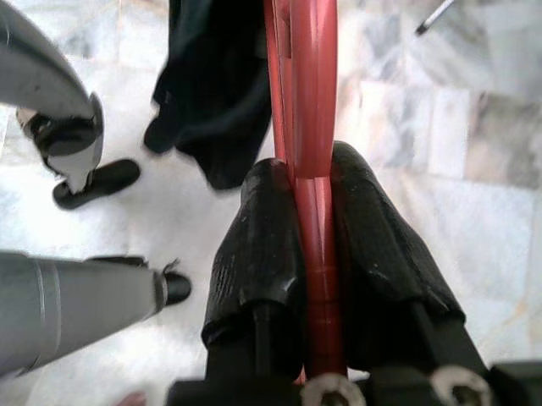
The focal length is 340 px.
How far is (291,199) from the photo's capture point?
0.072m

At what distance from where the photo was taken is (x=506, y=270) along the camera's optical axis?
90.0cm

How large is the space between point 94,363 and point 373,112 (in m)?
0.908

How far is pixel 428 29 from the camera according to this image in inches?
43.38

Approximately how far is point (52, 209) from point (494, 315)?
108.4 centimetres

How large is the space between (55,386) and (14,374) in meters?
0.570

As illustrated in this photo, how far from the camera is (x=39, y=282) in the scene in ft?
0.793

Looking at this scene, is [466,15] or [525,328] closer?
[525,328]

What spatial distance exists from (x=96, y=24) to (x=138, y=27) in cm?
10.6

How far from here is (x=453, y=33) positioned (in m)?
1.114

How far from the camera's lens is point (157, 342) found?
0.718 m

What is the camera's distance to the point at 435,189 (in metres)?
0.931

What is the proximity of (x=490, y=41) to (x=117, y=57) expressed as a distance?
1155 millimetres

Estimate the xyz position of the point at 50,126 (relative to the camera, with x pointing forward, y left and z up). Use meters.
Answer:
(0.435, 0.278, 0.089)

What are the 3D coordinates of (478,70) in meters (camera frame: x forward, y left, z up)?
(1.082, -0.658, 0.397)

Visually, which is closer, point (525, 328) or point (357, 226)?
point (357, 226)

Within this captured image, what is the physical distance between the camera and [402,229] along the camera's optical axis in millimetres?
64

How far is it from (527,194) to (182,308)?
0.984 meters

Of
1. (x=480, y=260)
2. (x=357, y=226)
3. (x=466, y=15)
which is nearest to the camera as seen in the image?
(x=357, y=226)

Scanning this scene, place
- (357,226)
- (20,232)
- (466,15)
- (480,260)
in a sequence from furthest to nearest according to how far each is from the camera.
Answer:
(466,15) > (480,260) > (20,232) > (357,226)

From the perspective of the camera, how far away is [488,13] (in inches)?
46.10

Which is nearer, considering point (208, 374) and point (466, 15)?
point (208, 374)

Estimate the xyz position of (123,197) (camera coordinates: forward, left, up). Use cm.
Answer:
(78.6, 33.6, -0.2)
